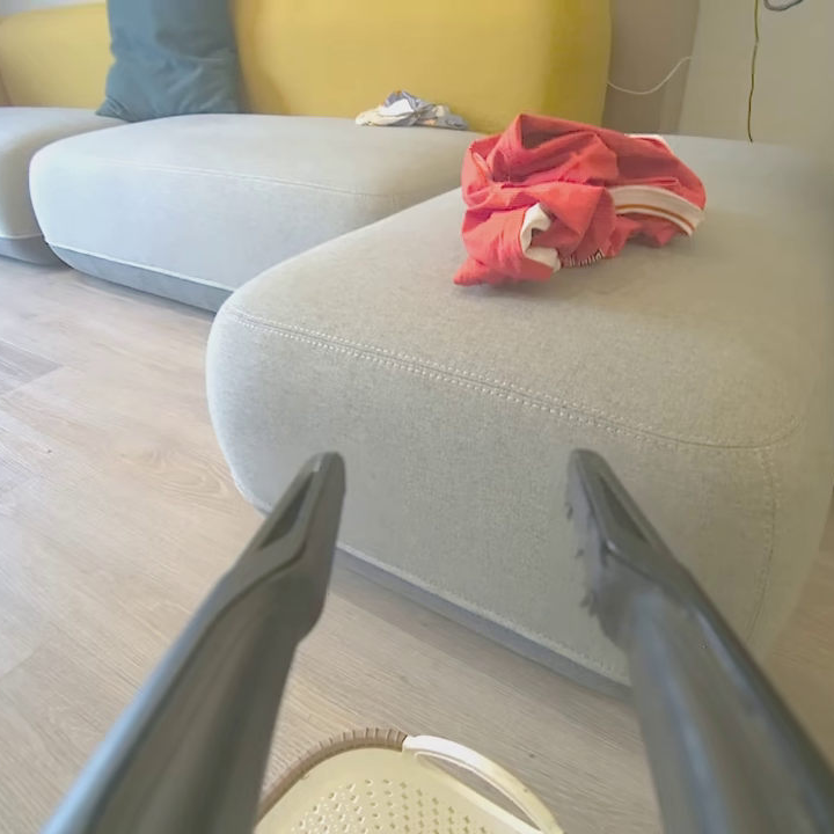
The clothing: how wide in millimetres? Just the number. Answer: 118
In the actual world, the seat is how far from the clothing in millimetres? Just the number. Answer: 147
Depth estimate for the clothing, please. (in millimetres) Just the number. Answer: 449
